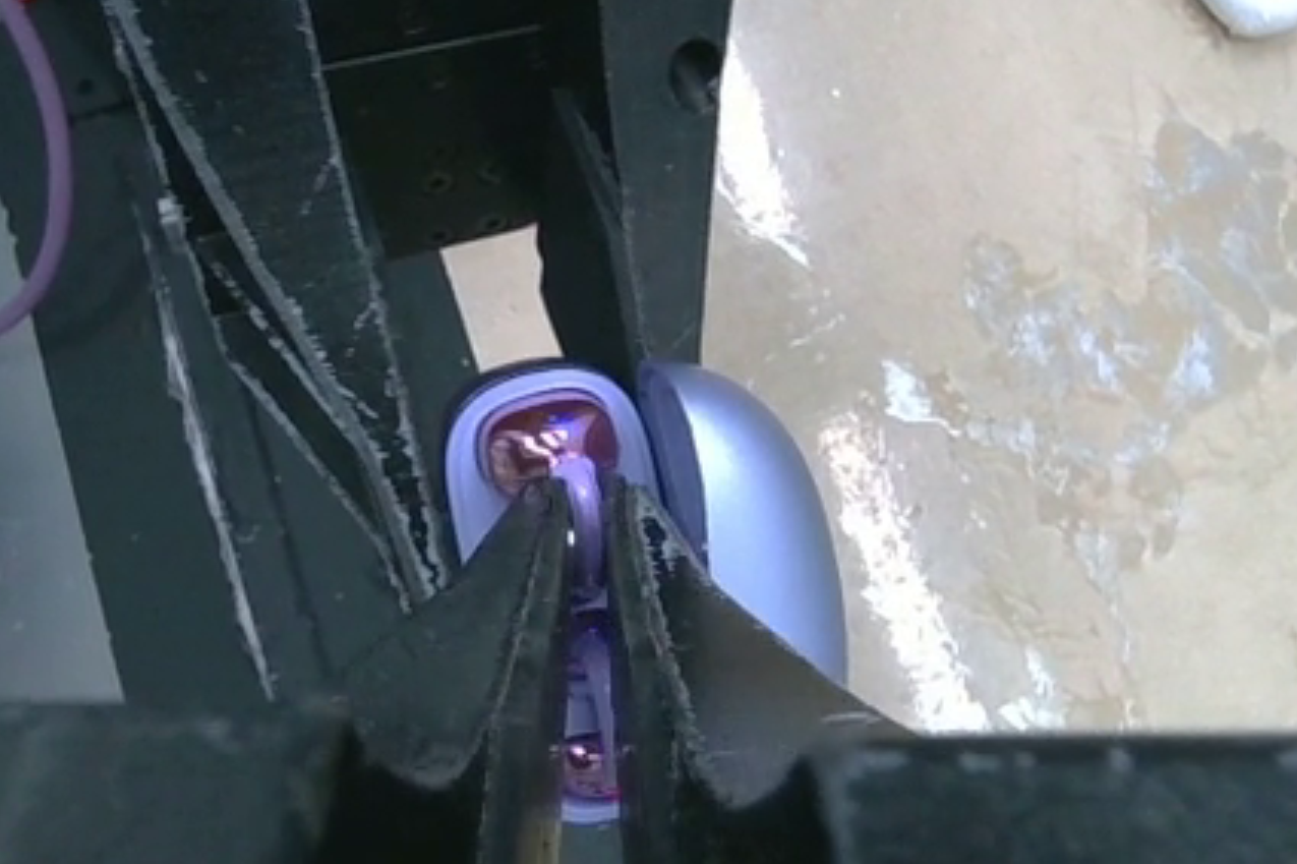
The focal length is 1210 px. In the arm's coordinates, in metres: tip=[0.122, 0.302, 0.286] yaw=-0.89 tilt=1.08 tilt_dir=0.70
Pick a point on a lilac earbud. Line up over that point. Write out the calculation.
Lilac earbud: at (578, 514)
Spot straight below the gripper: (586, 501)
Gap right in the image ≈ -0.001 m
Gap up in the image ≈ -0.001 m
Image right, in the arm's axes = (cos(yaw), sin(yaw)) = (cos(-0.89), sin(-0.89)) = (0.629, -0.777)
Image up, in the arm's axes = (-sin(yaw), cos(yaw)) = (0.777, 0.629)
Move = gap right × image right + gap up × image up = -0.001 × (0.629, -0.777) + (-0.001) × (0.777, 0.629) = (-0.001, 0.000) m
New position = tip + move = (0.122, 0.302) + (-0.001, 0.000) = (0.121, 0.302) m
Distance to move = √((-0.001)² + 0.000²) = 0.001 m
Lined up already (within 0.02 m)? 0.001 < 0.02, so yes
